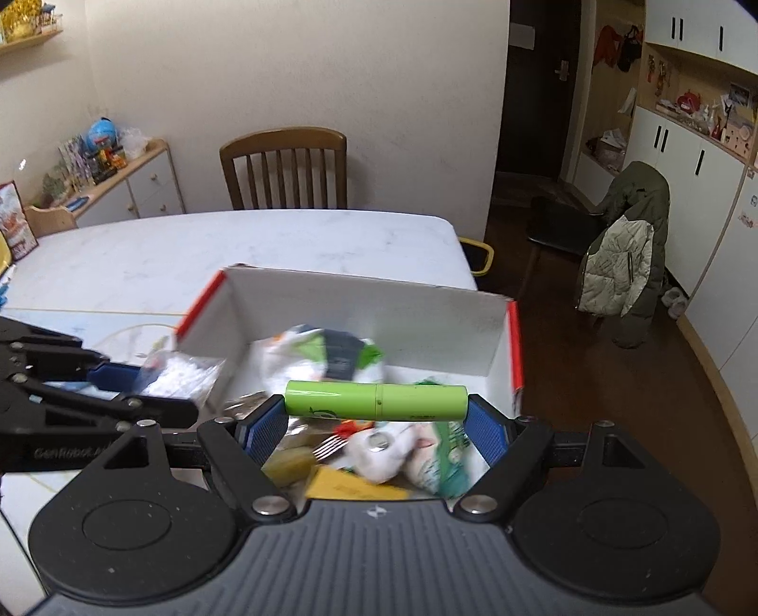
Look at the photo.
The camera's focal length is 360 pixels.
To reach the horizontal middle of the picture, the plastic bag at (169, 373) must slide right.
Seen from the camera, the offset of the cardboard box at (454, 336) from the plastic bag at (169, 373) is 20.5 cm to the right, 1.7 cm up and 13.4 cm forward.
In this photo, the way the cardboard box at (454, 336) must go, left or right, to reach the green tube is left.
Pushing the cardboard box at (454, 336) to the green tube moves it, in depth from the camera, closer
